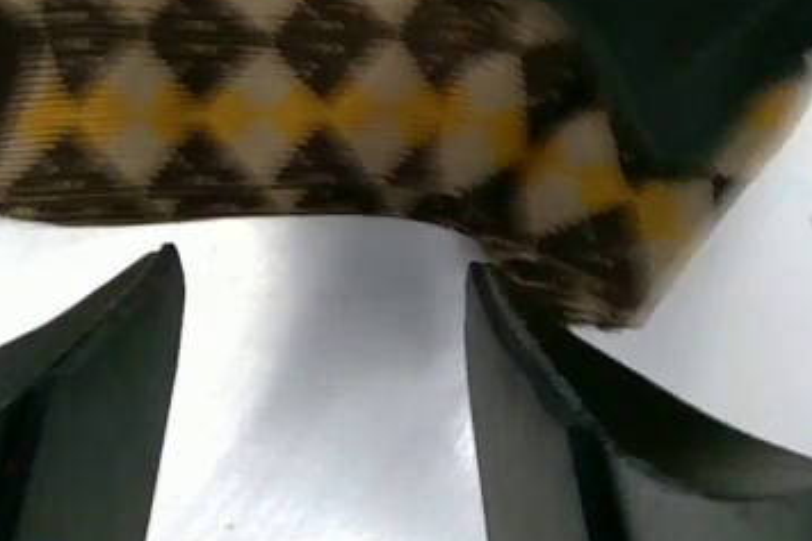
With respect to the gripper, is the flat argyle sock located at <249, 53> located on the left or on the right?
I'd say left.
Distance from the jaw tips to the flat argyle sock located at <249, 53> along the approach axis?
About 8.8 centimetres, forward only.
